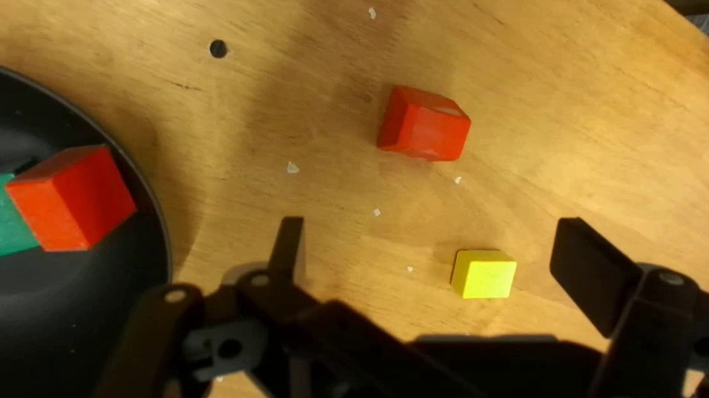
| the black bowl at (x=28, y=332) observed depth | 9.6 in |
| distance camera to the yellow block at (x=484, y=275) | 12.3 in |
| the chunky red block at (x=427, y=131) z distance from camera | 10.0 in |
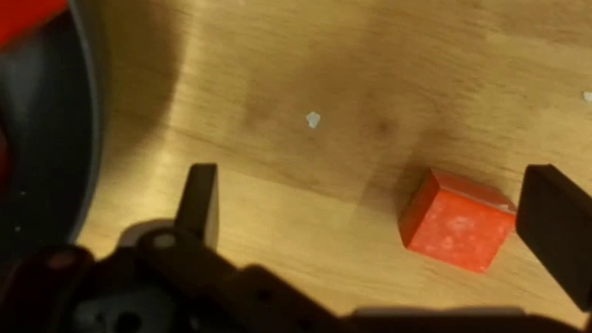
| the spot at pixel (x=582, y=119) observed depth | 8.0 in |
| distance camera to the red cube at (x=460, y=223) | 7.9 in |
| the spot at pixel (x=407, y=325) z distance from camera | 3.7 in |
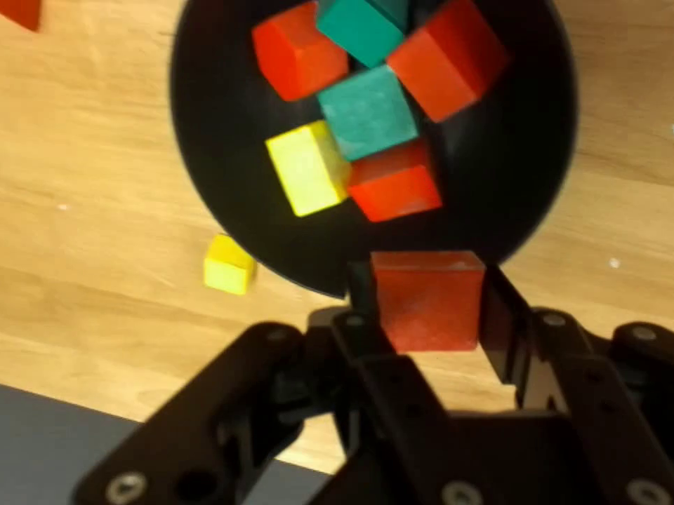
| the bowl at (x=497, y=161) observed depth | 9.9 in |
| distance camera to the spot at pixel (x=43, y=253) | 15.4 in |
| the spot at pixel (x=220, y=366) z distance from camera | 4.2 in |
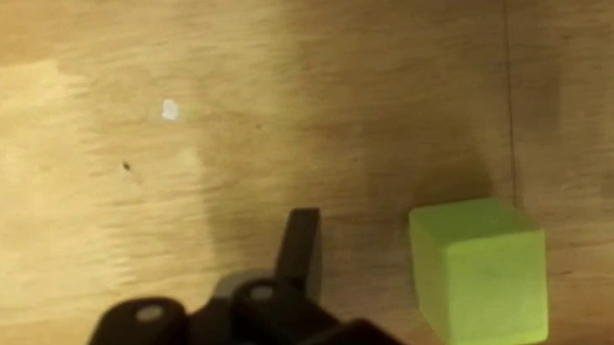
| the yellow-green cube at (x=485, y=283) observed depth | 6.1 in |
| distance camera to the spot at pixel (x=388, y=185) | 7.1 in |
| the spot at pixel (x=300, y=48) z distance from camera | 6.8 in |
